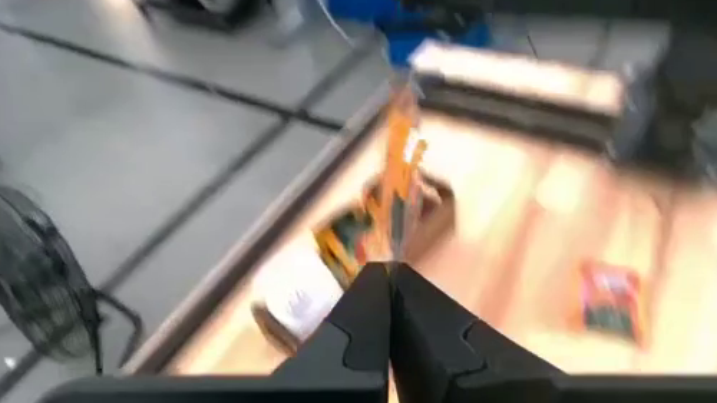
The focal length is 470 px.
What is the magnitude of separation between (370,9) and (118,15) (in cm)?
203.6

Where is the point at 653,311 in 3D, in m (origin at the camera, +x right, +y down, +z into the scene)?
(0.287, 0.108, 0.455)

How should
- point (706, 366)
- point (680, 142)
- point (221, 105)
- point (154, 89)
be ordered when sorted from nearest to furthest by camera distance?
1. point (706, 366)
2. point (680, 142)
3. point (221, 105)
4. point (154, 89)

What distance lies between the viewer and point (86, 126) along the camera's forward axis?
2.449 meters

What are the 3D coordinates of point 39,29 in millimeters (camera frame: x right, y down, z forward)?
(-2451, -1321, 3476)

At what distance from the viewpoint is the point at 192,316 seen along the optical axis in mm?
500

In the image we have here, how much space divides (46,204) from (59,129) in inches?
24.63

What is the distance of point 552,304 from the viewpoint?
1.548 feet

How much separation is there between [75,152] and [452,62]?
2180 millimetres

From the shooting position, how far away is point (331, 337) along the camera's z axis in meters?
0.069

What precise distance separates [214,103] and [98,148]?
61.9cm

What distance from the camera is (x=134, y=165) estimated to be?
2153 mm

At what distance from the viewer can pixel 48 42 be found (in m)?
3.305

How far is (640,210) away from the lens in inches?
21.33

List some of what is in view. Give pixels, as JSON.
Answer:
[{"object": "orange tea packet", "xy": [397, 181]}]

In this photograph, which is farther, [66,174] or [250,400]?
[66,174]

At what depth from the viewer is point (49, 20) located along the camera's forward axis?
3567mm

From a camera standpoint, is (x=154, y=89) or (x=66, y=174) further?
(x=154, y=89)
